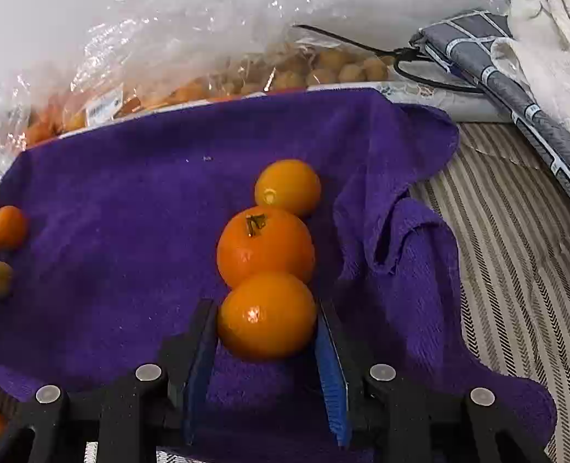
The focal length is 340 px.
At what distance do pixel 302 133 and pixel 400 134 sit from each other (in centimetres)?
6.6

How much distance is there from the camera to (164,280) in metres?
0.168

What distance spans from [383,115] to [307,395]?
5.92 inches

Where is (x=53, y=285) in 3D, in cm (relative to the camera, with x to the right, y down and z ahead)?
(-14.8, 3.6, 17.8)

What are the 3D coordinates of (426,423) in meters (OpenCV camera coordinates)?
(0.031, 0.042, 0.060)

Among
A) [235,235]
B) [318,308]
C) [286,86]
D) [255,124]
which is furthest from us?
[286,86]

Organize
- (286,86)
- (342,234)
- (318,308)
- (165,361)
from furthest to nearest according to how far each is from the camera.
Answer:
1. (286,86)
2. (342,234)
3. (318,308)
4. (165,361)

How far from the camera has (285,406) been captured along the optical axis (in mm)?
117

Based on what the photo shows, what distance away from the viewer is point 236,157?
0.223 m

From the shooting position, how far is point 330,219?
16.9 centimetres

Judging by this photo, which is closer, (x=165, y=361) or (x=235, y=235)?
(x=165, y=361)

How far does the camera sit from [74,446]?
2.23 inches

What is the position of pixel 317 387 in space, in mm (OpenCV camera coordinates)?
(13, 60, 121)

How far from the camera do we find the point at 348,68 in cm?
26.2

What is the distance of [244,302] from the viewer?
0.345ft

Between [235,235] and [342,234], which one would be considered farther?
[342,234]

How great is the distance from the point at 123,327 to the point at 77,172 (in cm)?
17.0

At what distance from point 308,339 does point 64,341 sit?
0.138 meters

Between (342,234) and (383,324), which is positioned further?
(342,234)

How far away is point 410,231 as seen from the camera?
123 mm

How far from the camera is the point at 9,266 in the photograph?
18.0cm

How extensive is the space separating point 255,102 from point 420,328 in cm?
17.6

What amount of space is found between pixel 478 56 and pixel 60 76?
440 mm
